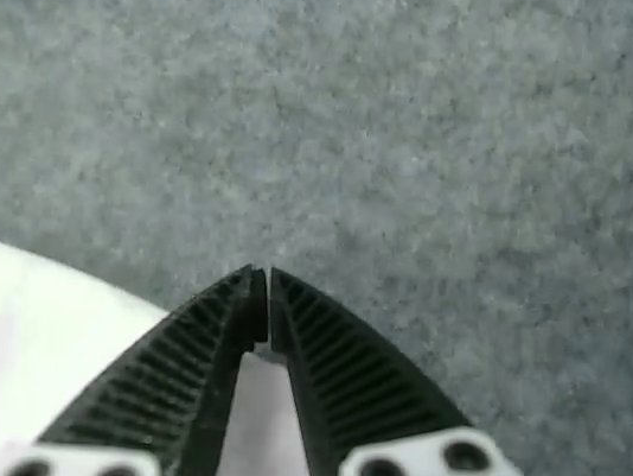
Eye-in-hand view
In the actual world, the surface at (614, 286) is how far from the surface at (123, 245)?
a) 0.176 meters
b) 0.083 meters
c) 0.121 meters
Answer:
c)
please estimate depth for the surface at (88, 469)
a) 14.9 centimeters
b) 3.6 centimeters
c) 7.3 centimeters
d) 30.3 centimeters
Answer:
c)
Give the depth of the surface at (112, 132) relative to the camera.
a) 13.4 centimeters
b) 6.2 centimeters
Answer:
a)
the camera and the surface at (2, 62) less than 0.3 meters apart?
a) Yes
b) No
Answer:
a)
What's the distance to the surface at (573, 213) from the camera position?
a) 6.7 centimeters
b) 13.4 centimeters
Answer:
b)
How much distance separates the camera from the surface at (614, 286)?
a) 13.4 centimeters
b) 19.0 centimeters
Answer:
a)
